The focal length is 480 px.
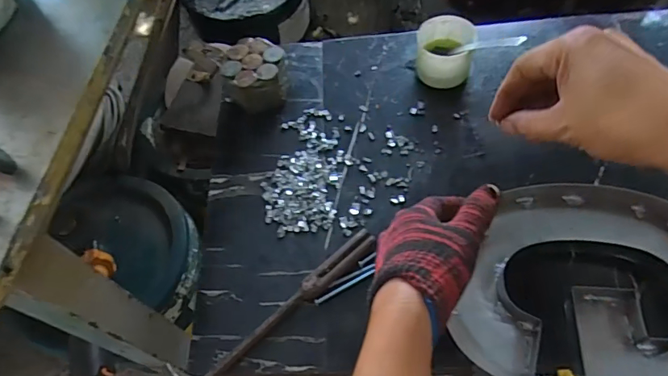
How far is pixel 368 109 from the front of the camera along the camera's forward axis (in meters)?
0.56

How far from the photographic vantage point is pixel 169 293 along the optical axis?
751 mm

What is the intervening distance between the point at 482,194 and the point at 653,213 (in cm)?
20.3

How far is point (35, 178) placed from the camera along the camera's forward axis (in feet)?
1.12

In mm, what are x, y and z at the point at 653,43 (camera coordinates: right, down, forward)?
(385, -174, 576)

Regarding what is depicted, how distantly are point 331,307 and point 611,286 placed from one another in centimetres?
25.3

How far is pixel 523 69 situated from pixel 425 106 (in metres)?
0.21

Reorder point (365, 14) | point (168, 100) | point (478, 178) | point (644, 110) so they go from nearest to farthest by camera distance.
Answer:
point (644, 110) < point (478, 178) < point (168, 100) < point (365, 14)

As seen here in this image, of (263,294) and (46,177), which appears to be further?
(263,294)

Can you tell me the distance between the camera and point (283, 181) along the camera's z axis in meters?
0.52

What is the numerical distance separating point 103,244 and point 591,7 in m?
1.26

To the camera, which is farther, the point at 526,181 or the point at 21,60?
the point at 526,181

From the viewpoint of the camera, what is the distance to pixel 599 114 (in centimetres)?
29.5

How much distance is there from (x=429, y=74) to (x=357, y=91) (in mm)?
88

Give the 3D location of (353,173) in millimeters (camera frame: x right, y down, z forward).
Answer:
(21, -15, 519)

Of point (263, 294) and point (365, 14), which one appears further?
point (365, 14)

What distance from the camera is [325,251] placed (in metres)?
0.47

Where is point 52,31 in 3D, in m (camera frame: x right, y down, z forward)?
(-0.255, -0.142, 0.431)

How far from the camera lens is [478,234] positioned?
14.28 inches

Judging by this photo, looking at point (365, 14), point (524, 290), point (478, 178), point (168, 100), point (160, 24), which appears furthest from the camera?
point (365, 14)

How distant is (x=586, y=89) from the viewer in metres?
0.30

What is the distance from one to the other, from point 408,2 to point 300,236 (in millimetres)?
1043

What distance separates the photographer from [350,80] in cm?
58.8
